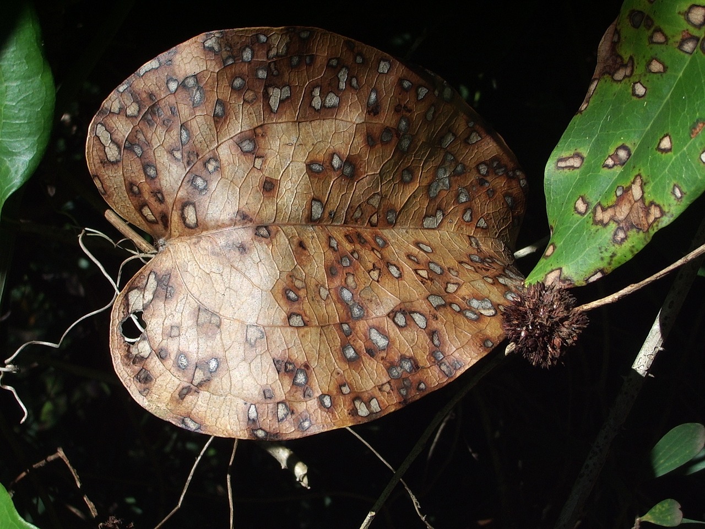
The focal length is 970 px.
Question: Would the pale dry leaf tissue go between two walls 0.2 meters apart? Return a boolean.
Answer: true

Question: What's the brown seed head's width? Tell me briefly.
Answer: Somewhere near 0.015 meters.

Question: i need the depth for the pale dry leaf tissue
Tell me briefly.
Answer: Approximately 0.200 meters.

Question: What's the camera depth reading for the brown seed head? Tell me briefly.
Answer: I'd estimate 0.188 meters.

